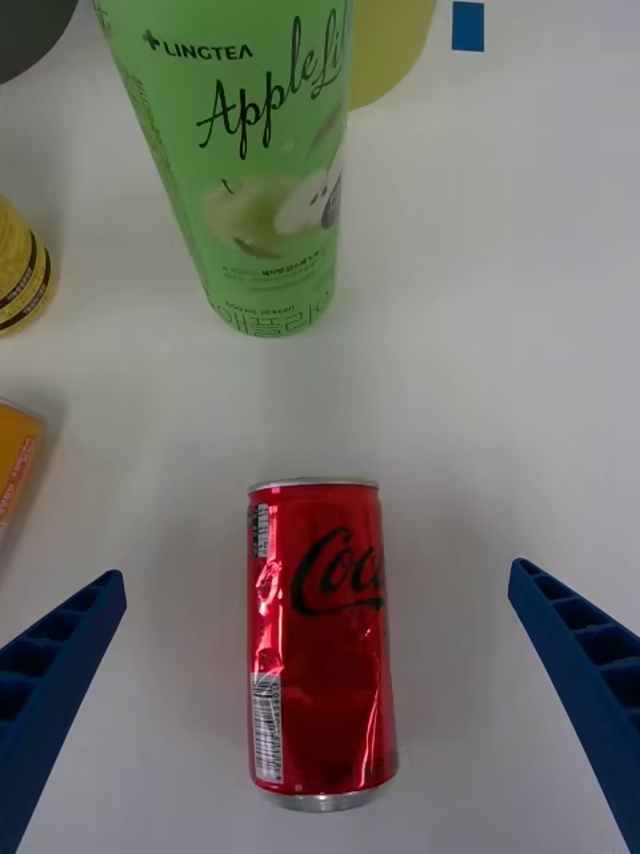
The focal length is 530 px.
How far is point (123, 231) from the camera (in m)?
0.268
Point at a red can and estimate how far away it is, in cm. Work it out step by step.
Location: (320, 647)
Endpoints: (318, 482), (323, 809)
Size in the image = sqrt((323 - 318)^2 + (809 - 482)^2) = 327 px
Actual size: about 10.1 cm
Depth = focal length * actual size / size in the image = 530 * 10.1 / 327 = 16.4 cm
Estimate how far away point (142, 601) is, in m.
0.222
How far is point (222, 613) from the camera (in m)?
0.221
